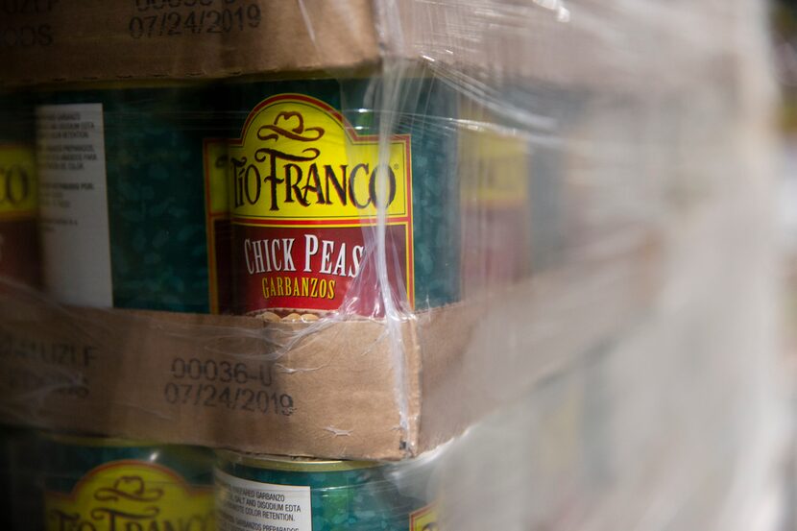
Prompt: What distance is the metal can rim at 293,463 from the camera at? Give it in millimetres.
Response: 369 millimetres from the camera.

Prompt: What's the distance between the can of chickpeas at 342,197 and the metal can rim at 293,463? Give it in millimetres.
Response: About 83 millimetres, straight-line.

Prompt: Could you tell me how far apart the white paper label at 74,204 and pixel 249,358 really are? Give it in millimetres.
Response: I'd say 81 millimetres.

